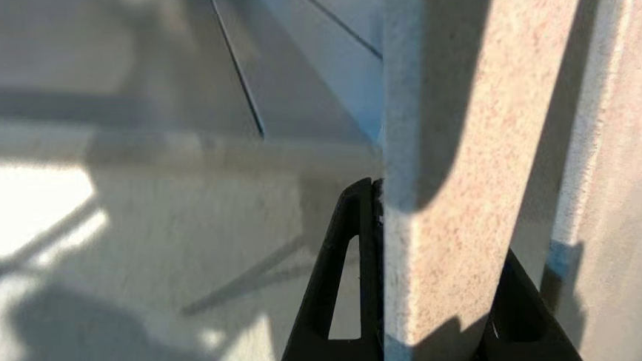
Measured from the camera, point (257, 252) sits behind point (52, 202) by 1.5 inches.
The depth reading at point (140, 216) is 8.4 inches.
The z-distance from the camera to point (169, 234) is 8.7 inches.
